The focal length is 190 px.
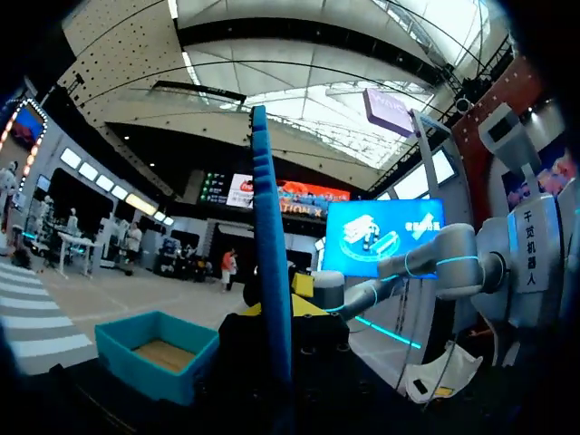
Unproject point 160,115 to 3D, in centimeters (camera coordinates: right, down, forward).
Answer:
(-421.0, -352.3, 457.8)

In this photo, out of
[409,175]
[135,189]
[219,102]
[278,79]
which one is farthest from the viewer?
[135,189]

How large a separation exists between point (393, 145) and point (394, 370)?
16.834 feet

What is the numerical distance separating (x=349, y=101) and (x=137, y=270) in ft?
26.683

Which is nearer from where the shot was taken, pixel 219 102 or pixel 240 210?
pixel 219 102

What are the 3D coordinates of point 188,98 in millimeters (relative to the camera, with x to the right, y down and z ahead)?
(-3118, -3855, 4458)

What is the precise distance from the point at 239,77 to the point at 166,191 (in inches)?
218.30

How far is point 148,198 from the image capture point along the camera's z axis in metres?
6.546

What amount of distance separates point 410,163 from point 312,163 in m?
3.054

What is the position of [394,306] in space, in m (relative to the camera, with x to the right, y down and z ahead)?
(2.204, 1.754, 3.251)

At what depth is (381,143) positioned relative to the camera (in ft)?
15.003

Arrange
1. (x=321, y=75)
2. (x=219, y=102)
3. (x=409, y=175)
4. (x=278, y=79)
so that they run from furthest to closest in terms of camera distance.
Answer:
(x=219, y=102) > (x=278, y=79) > (x=321, y=75) > (x=409, y=175)

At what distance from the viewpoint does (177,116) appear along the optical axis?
187.25 inches

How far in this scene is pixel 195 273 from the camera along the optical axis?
6.390 meters

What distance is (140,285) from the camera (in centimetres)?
346.0

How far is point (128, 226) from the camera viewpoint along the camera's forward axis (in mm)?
4806

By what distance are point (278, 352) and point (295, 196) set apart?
23.974ft

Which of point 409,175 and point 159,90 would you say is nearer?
point 409,175

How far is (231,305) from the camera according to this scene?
13.754ft

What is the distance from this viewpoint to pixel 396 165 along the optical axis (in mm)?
4753

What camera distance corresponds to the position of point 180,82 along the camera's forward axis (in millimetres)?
3977

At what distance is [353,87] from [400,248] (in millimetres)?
4360
